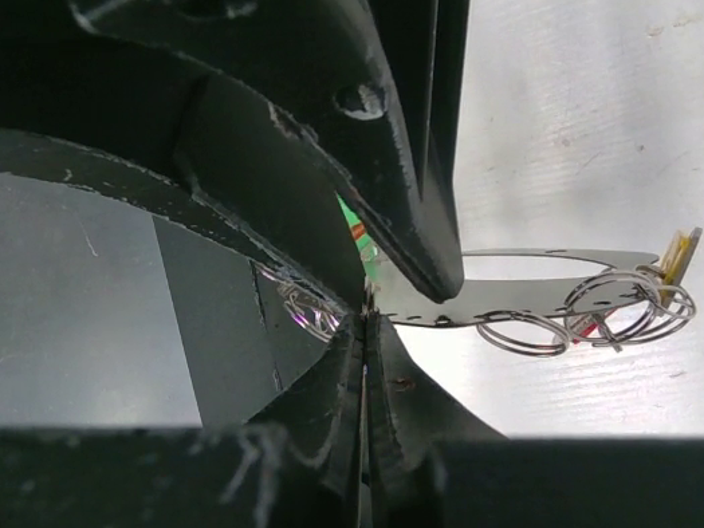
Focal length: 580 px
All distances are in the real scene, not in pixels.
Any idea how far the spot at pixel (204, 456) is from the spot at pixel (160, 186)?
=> ~8.6 cm
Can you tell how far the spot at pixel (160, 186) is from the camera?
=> ~11.0 cm
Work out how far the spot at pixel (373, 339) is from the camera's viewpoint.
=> ~12.0 cm
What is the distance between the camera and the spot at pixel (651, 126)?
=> ~27.6 cm
